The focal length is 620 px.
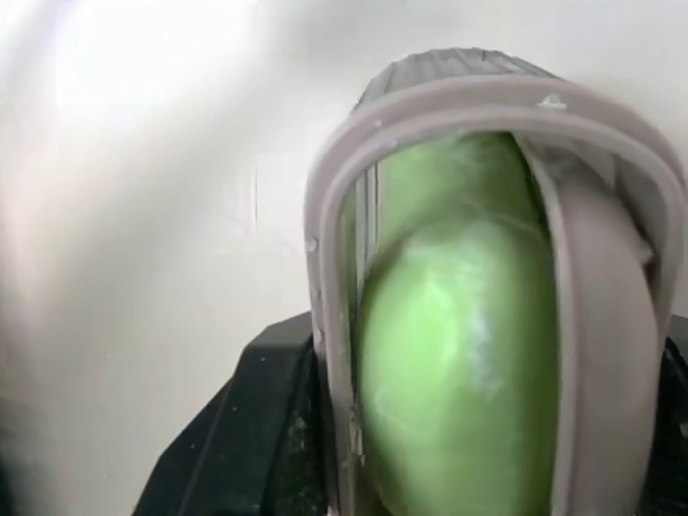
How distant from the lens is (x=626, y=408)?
0.189ft

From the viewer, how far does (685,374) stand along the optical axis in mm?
63

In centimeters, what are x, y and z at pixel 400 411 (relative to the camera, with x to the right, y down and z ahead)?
(0.6, 1.6, 6.2)

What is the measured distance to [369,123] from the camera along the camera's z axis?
6.5 cm

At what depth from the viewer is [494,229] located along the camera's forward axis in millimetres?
59

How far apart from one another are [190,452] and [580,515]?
0.132 feet

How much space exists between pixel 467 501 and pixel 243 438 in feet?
0.08

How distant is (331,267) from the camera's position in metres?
0.07

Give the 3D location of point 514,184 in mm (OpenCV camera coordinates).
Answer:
(18, -8, 64)

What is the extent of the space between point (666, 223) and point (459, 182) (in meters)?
0.03

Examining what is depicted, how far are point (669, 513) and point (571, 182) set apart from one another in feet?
0.13

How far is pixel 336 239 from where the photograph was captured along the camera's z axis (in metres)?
0.07

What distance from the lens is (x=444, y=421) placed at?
2.32 inches

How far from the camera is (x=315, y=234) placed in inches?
2.72

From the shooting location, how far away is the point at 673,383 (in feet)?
0.21

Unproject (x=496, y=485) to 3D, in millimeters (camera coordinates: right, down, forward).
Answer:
(15, 23, 60)

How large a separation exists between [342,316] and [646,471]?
0.132 ft
